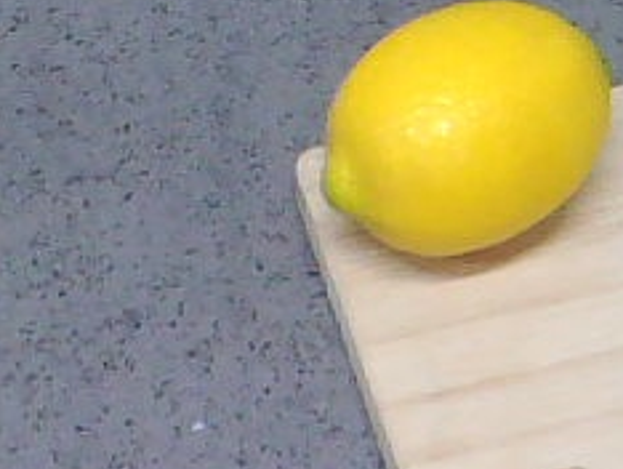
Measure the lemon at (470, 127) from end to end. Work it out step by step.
Physical size ≈ 7.6 cm
Edges: (327, 117), (604, 137)
Size in pixels = √((604 − 327)² + (137 − 117)²) = 278 px
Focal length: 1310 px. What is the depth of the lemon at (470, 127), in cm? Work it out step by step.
Distance = focal length × physical size / size in pixels = 1310 × 7.6 / 278 = 35.8 cm
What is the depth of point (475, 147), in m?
0.34
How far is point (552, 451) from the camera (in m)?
0.34
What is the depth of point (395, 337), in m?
0.36
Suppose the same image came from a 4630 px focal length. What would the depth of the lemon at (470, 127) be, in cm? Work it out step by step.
Distance = focal length × physical size / size in pixels = 4630 × 7.6 / 278 = 126.6 cm
